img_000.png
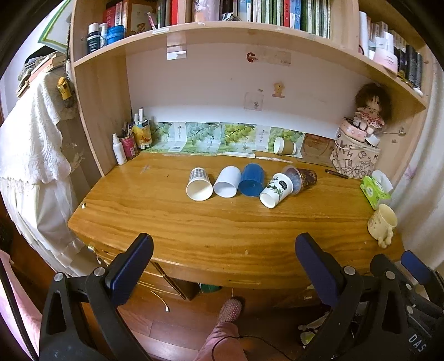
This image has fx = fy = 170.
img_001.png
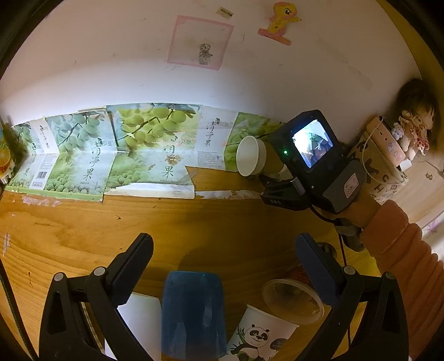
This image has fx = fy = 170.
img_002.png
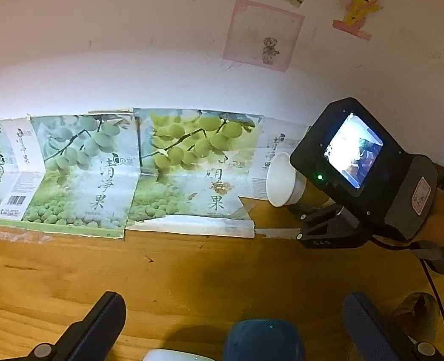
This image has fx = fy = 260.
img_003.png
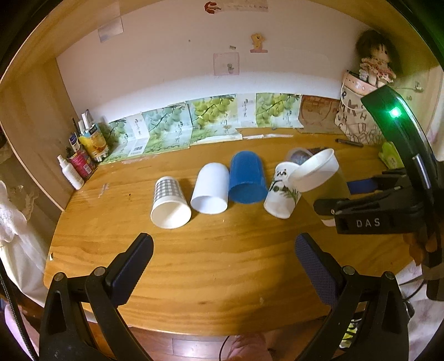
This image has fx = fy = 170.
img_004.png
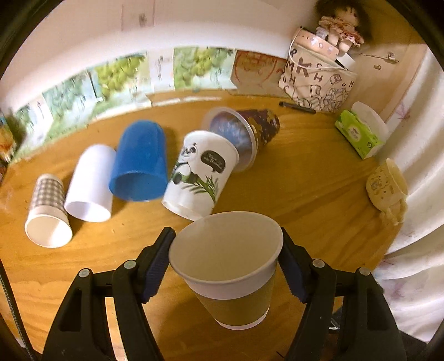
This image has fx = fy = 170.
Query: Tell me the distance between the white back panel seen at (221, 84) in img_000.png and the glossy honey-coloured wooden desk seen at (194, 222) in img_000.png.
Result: 513 mm
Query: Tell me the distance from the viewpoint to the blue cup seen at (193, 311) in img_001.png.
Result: 130 mm
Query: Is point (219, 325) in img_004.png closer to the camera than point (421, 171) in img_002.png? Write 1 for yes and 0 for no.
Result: 1
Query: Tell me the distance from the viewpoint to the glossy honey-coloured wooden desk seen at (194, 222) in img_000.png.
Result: 426 mm
